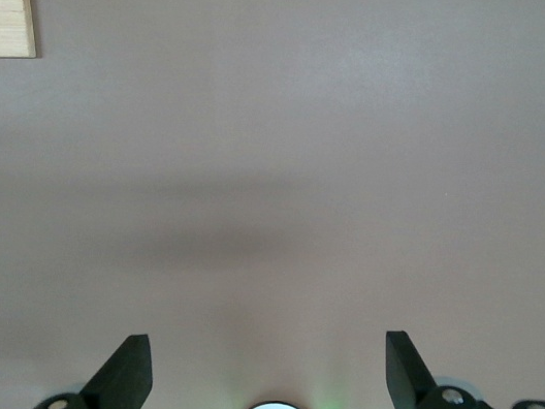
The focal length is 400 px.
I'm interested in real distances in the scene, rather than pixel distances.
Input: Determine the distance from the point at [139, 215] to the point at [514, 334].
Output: 66.9 cm.
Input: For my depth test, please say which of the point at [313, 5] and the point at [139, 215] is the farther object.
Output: The point at [139, 215].
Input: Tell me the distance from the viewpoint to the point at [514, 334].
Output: 66.7 cm.
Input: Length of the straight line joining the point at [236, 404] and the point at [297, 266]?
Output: 29.2 cm.
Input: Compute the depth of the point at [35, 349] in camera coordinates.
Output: 75.2 cm.
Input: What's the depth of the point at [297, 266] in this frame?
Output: 67.2 cm.
